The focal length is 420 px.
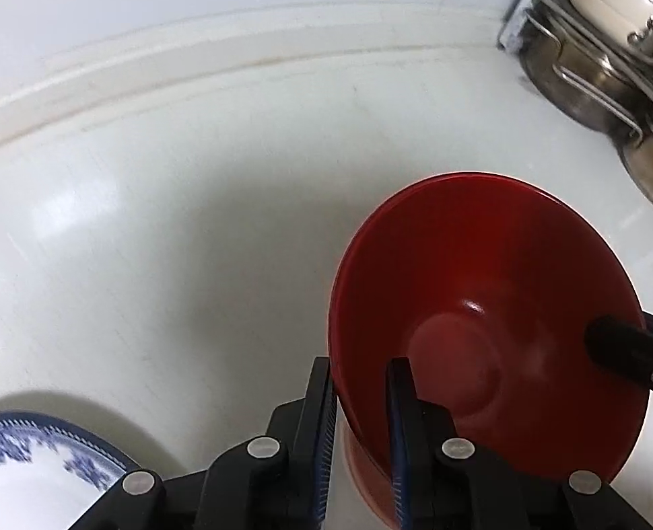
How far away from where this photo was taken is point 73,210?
275 mm

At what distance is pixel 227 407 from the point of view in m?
0.233

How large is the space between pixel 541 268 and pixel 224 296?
0.638 feet

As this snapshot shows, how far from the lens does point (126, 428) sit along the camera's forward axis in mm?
213

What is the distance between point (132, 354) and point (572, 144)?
1.743 ft

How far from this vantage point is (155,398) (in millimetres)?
226

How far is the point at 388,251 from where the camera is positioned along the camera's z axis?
0.133 metres

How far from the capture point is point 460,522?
2.44 inches

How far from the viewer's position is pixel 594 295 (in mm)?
135

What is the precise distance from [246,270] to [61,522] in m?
0.211

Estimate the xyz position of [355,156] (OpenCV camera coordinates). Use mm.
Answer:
(24, -95, 352)

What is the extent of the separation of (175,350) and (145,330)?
0.024 m

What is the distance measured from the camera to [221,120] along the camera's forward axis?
34.5cm

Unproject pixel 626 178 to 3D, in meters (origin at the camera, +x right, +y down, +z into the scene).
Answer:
(0.405, -0.119, 0.446)

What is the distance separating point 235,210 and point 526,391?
9.13 inches

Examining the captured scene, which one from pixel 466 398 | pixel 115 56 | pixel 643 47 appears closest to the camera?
pixel 466 398

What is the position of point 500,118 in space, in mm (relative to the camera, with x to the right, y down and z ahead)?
(202, -175, 434)

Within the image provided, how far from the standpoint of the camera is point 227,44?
1.159ft

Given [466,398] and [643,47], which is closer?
[466,398]

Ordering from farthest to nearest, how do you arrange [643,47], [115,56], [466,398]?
[643,47]
[115,56]
[466,398]

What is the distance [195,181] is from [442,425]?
277mm

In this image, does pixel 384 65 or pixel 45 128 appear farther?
pixel 384 65
